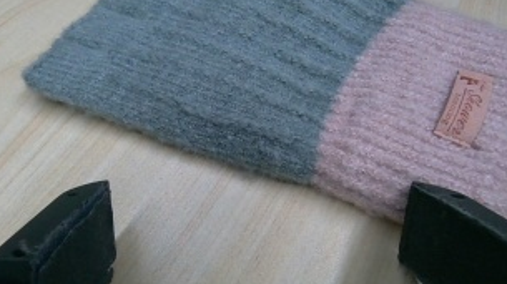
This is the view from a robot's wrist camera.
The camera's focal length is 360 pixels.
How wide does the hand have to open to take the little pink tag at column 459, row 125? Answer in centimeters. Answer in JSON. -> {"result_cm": 1.2}
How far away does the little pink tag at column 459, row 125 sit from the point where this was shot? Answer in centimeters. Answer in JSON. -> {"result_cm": 11.1}
